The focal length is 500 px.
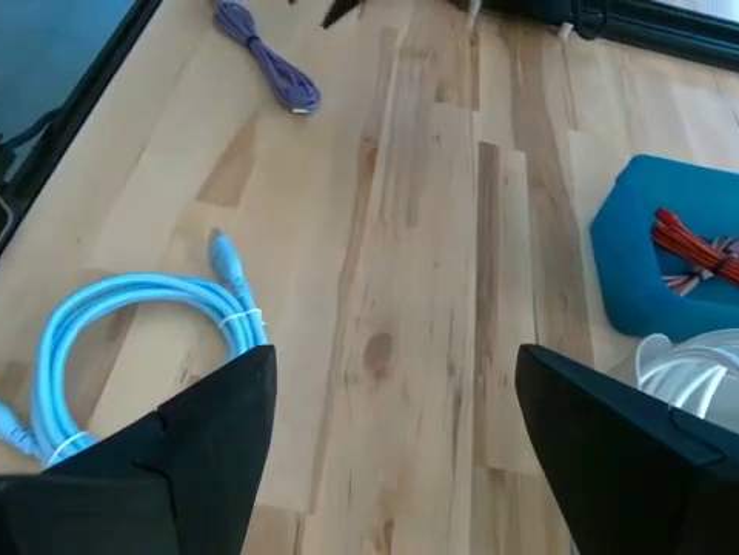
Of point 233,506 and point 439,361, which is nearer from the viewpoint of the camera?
point 233,506

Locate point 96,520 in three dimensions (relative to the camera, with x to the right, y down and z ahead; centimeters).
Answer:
(-2.4, 2.2, 4.4)

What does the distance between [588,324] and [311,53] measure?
340 millimetres

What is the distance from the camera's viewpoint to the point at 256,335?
0.973 ft

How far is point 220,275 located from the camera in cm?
32.4

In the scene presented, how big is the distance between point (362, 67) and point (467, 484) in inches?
14.61

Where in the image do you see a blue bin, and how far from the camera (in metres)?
(718, 232), 0.425 metres

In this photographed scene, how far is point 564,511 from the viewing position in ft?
0.290

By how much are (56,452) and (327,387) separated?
146mm

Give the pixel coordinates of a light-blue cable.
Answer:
(133,347)

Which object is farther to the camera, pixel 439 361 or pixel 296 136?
pixel 296 136

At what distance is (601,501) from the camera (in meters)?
0.077

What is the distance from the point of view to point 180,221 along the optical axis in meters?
0.346

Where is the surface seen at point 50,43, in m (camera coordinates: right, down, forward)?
(-0.977, -0.713, 1.487)

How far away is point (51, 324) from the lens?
0.263 metres

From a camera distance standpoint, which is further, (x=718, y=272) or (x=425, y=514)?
(x=718, y=272)

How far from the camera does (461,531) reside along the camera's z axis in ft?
0.913

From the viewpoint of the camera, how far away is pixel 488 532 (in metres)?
0.281

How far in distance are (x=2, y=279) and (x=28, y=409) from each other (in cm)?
8.8
